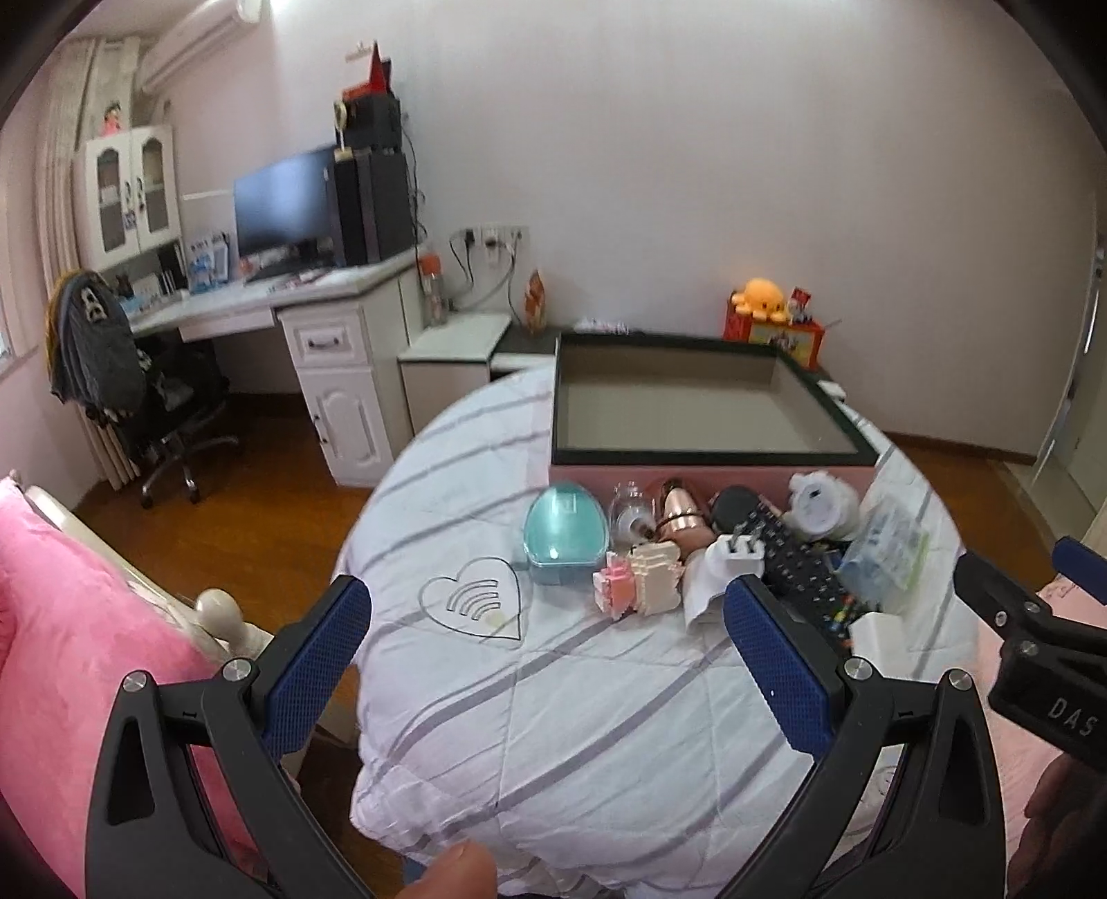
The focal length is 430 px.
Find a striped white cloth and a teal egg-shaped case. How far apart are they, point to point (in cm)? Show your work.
Striped white cloth: at (553, 705), depth ≈ 19.9 cm
Teal egg-shaped case: at (564, 529), depth ≈ 26.7 cm
Difference across the image ≈ 8.6 cm
Depth difference = 26.7 - 19.9 = 6.8 cm
Total distance = √(difference across the image² + depth difference²) = √(8.6² + 6.8²) = 11.0 cm
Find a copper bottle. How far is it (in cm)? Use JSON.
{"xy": [682, 516], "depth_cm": 26.8}
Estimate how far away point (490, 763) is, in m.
0.174
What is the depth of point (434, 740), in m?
0.187
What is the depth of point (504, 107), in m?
1.082
